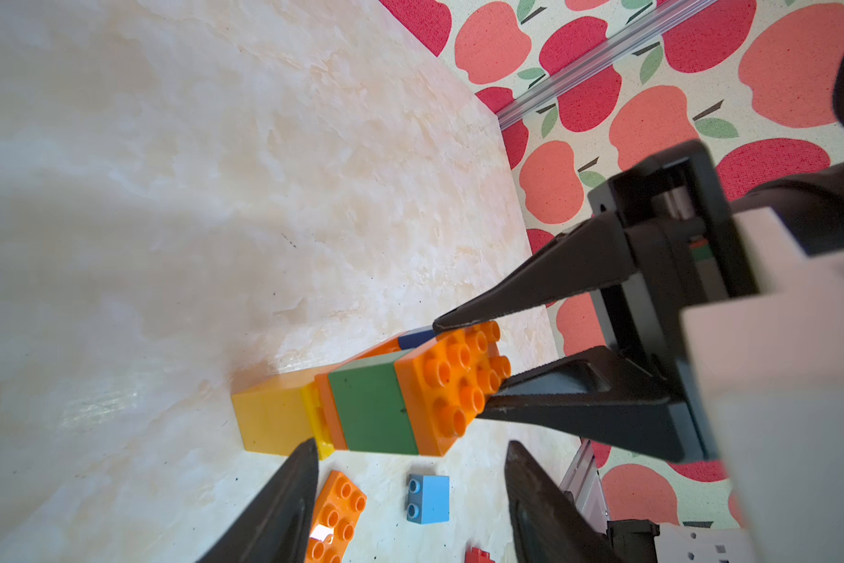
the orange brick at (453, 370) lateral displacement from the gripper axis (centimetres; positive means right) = 1.5
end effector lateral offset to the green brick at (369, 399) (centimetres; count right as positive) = -1.6
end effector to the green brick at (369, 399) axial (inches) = 0.9
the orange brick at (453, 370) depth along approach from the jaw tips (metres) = 0.022
